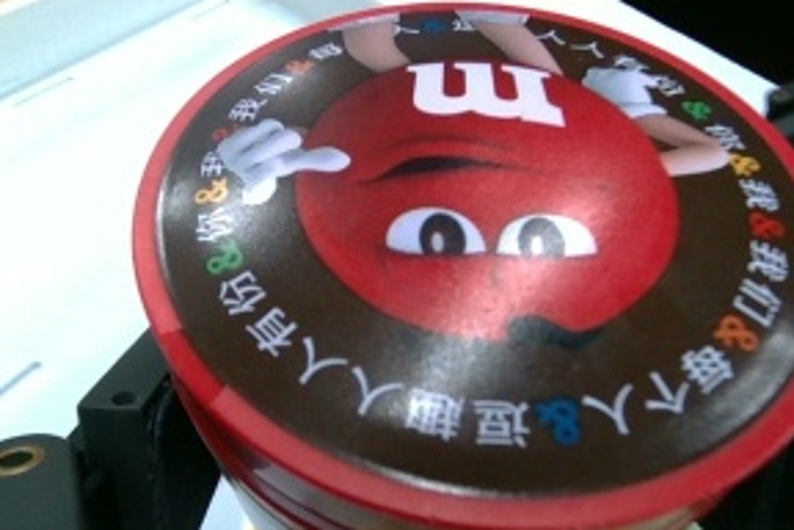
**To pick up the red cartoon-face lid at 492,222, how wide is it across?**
about 3.9 cm

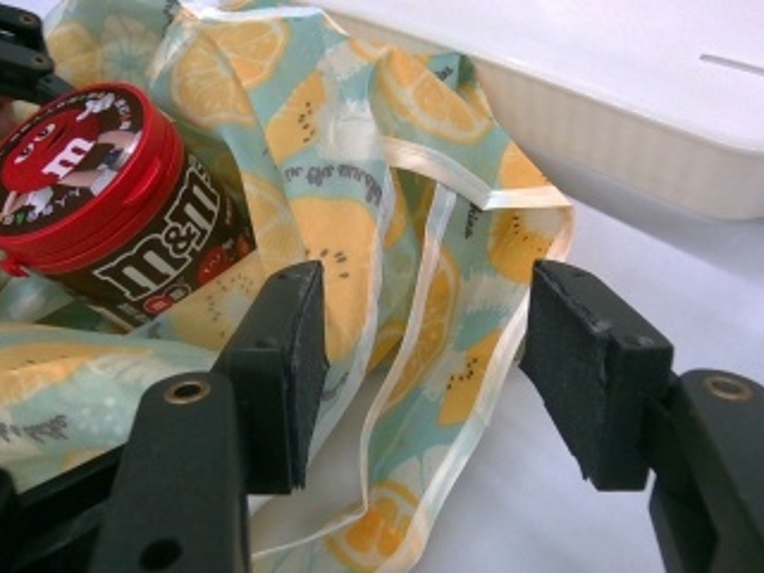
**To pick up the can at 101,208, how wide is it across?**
about 5.7 cm

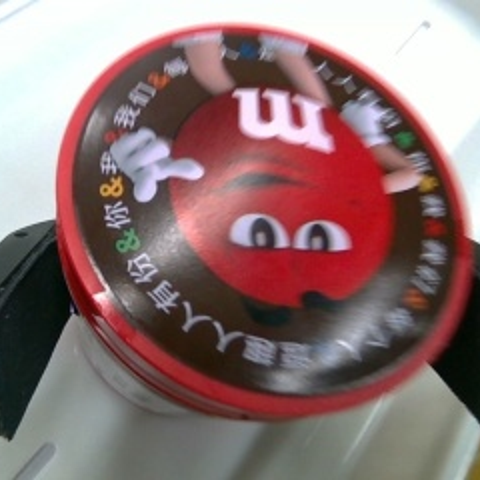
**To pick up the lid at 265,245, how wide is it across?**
about 5.7 cm

